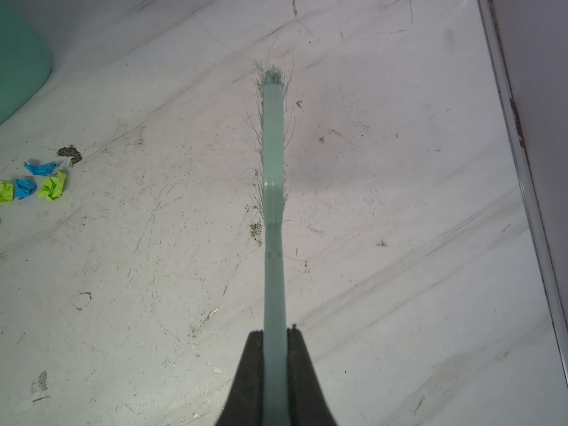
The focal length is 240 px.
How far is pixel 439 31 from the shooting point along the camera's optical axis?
353 mm

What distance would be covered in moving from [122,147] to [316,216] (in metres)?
0.261

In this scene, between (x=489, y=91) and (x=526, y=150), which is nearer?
(x=489, y=91)

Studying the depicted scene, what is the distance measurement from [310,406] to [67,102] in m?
0.419

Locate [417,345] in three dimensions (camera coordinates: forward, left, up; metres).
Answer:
(0.289, -0.154, -0.143)

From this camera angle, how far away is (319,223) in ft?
0.988

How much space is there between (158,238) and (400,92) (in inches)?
14.46

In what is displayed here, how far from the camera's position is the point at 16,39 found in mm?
251

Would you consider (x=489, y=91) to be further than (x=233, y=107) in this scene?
Yes

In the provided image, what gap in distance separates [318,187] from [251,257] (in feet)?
0.386

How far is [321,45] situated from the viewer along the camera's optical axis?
33.7 centimetres

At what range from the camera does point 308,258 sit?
29.4cm

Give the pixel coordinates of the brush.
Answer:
(273, 154)

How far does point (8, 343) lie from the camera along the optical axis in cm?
25.7

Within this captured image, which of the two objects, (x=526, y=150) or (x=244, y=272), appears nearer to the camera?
(x=244, y=272)

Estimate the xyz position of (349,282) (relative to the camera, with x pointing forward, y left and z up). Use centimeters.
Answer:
(29.4, -7.7, -7.8)

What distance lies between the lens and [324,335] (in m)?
0.283

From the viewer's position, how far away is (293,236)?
29.7 centimetres
